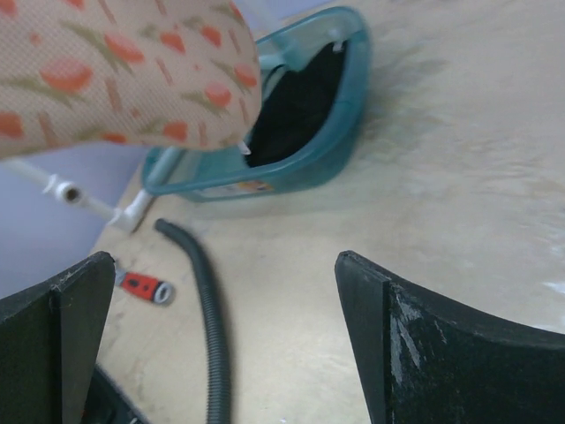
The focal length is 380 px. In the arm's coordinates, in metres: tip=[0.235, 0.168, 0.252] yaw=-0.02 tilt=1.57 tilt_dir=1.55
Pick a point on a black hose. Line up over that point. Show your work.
Black hose: at (217, 346)
Where the gripper would land: (436, 386)
Error right in the image ≈ -0.205 m
Error up in the image ≈ 0.075 m
Image right, in the arm's axes = (cos(yaw), sin(yaw)) = (cos(-0.02), sin(-0.02)) = (1.000, -0.020)
Image up, in the arm's axes = (-sin(yaw), cos(yaw)) = (0.020, 1.000)
Move = error right × image right + error up × image up = -0.205 × (1.000, -0.020) + 0.075 × (0.020, 1.000) = (-0.203, 0.079) m
Target = tip + move = (0.235, 0.168) + (-0.203, 0.079) = (0.032, 0.247) m
Length of the move = √((-0.203)² + 0.079²) = 0.218 m
Lined up before moving (within 0.02 m)? 0.218 ≥ 0.02, so no
